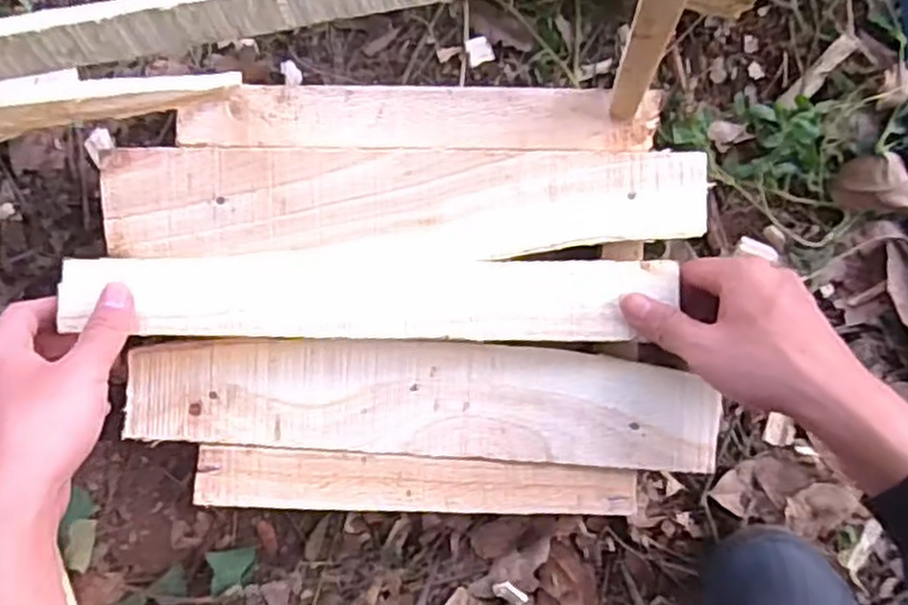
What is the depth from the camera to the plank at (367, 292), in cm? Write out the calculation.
Edge pixels: (57, 288), (677, 304)
Physical size across the view ~ 35.7 cm
Apparent size = sqrt((677 - 57)**2 + (304 - 288)**2) = 620 px
Focal length ~ 760 px
Depth = focal length * physical size / apparent size = 760 * 35.7 / 620 = 43.8 cm
